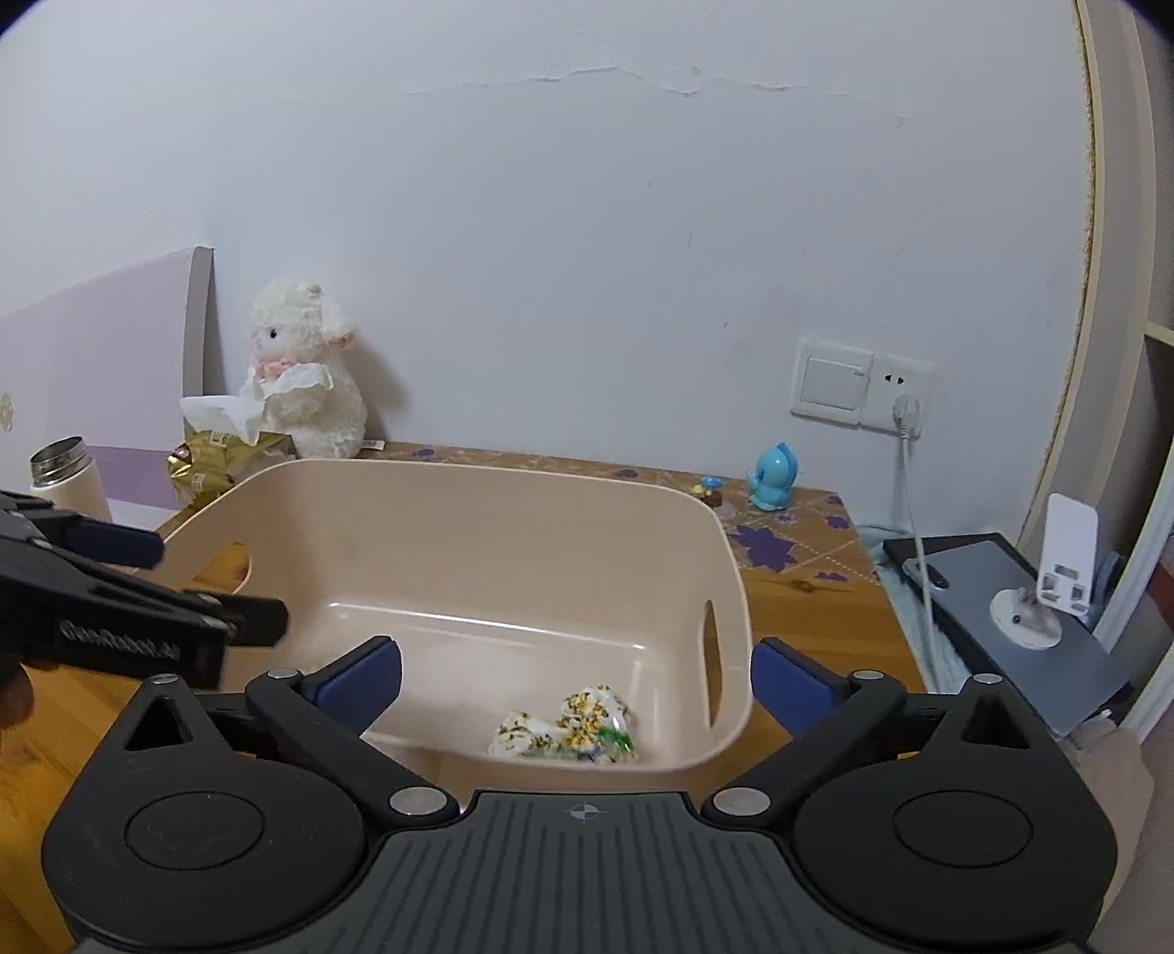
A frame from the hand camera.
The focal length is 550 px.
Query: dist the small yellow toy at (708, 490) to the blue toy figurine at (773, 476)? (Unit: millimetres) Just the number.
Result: 71
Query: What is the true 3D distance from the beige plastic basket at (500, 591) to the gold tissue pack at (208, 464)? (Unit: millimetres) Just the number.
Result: 390
